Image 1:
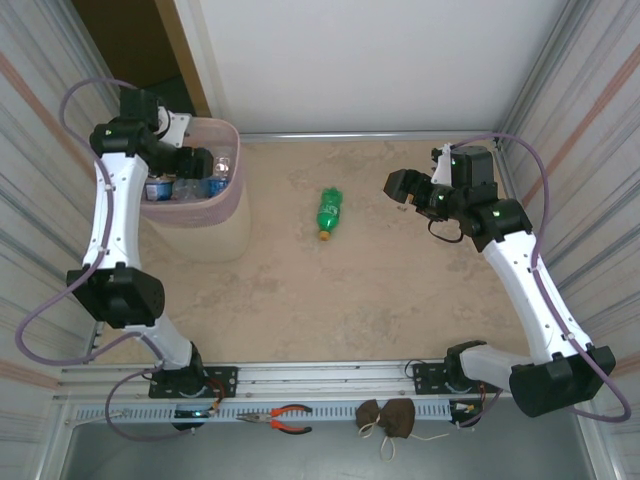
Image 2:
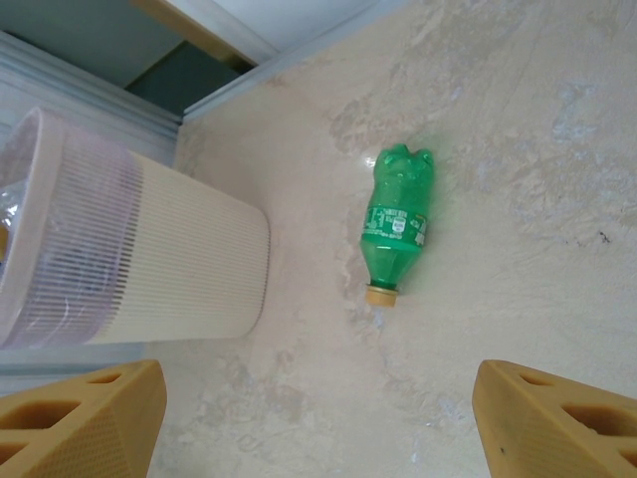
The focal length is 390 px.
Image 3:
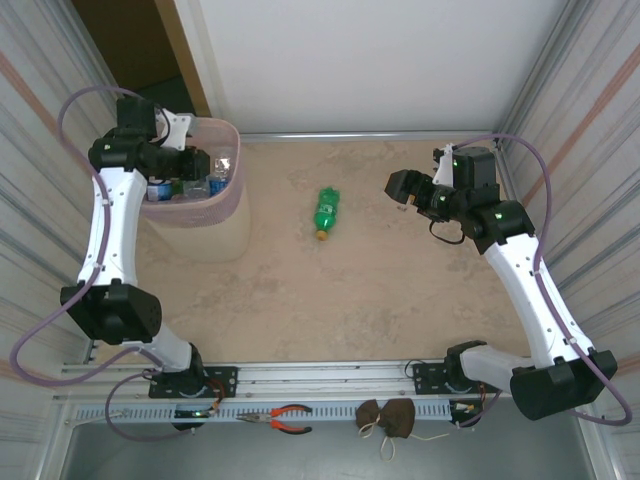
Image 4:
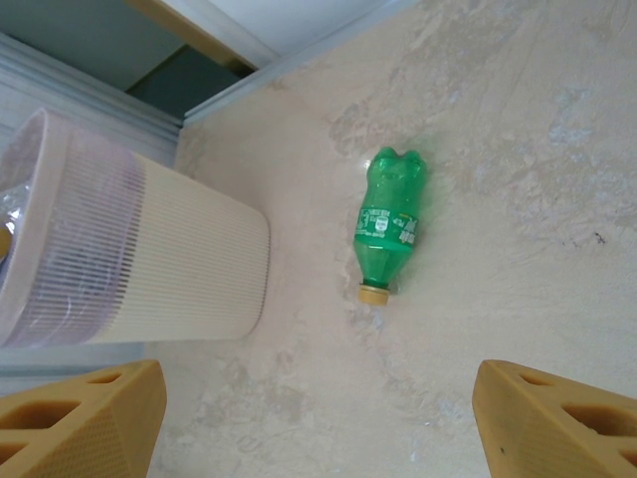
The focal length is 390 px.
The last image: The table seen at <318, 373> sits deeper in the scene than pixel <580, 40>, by 110 mm.
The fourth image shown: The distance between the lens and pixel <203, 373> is 612 mm.
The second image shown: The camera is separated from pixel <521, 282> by 337 mm.
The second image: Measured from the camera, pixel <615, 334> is 286 mm away.
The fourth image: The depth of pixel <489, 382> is 87 mm.
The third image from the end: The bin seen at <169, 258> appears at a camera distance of 456 mm.
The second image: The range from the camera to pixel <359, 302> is 444 mm.
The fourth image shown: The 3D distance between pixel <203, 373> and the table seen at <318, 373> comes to 239 mm.
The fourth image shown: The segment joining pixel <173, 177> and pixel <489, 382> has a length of 459 mm.
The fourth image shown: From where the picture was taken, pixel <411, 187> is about 392 mm away.
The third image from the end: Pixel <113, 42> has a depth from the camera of 2950 mm.
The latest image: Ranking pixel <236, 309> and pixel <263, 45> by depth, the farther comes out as pixel <263, 45>.
